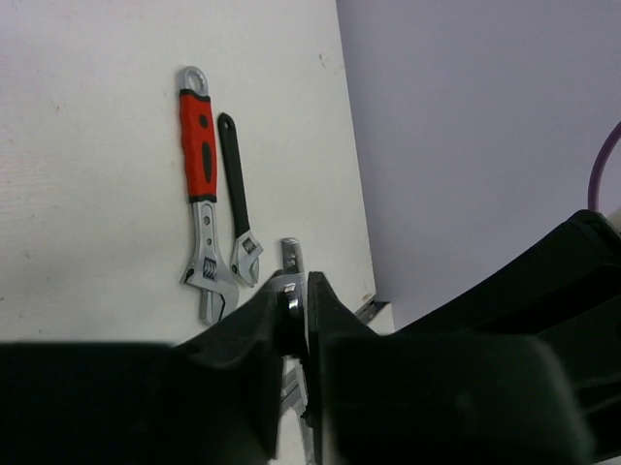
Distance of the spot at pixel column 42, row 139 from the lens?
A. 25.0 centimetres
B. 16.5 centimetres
A.
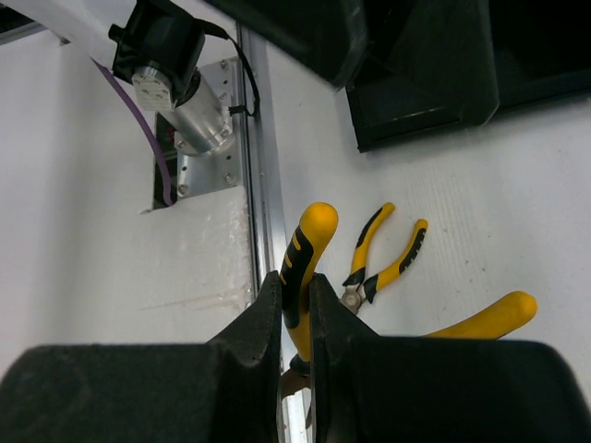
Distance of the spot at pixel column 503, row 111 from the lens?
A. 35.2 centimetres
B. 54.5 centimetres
A.
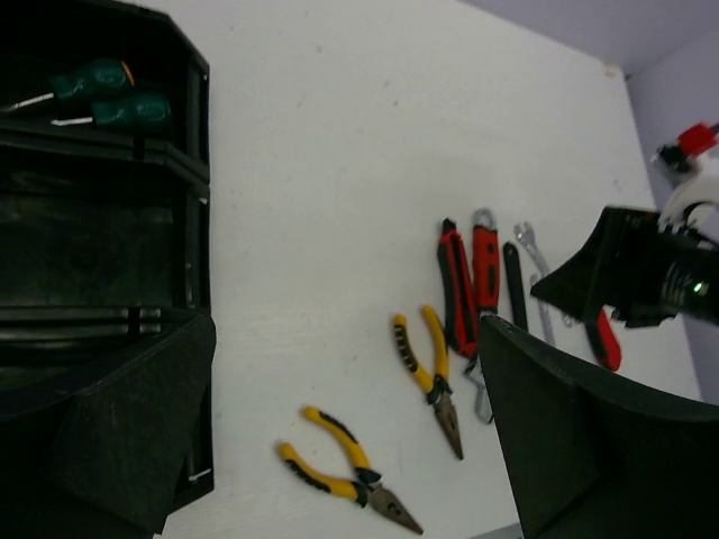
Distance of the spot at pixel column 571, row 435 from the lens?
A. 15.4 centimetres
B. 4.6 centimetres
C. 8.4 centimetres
C.
